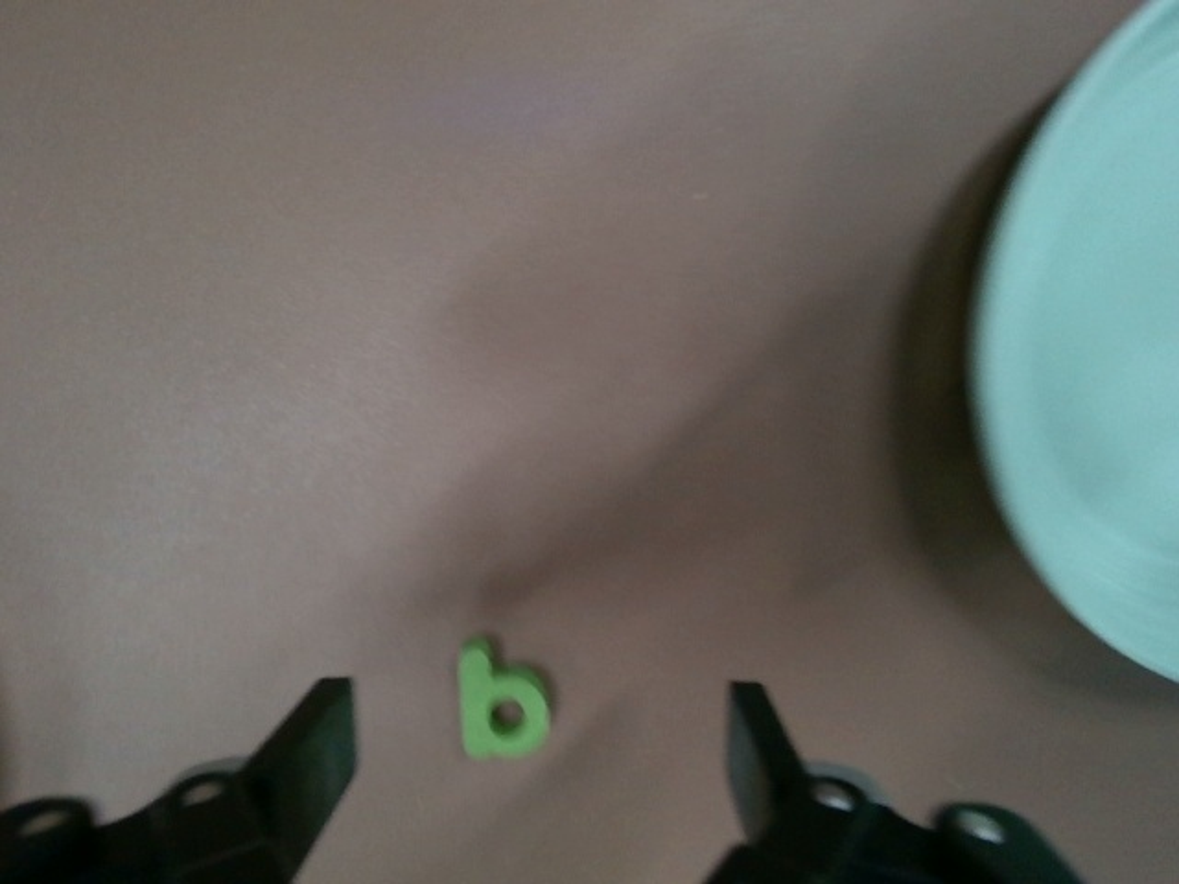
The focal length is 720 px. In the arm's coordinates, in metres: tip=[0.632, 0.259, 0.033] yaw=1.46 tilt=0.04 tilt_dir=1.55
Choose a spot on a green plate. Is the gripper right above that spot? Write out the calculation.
Green plate: pixel (1106, 424)
Where the gripper would land: (549, 636)
Gap right in the picture ≈ 0.156 m
Gap up in the picture ≈ 0.060 m
Picture right, in the arm's axes = (cos(yaw), sin(yaw)) = (cos(1.46), sin(1.46)) = (0.111, 0.994)
Picture up, in the arm's axes = (-sin(yaw), cos(yaw)) = (-0.994, 0.111)
Move = gap right × picture right + gap up × picture up = 0.156 × (0.111, 0.994) + 0.060 × (-0.994, 0.111) = (-0.042, 0.162) m
New position = tip + move = (0.632, 0.259) + (-0.042, 0.162) = (0.590, 0.421) m
Distance to move = √((-0.042)² + 0.162²) = 0.167 m
Lined up (within 0.02 m)? 0.167 ≥ 0.02, so no
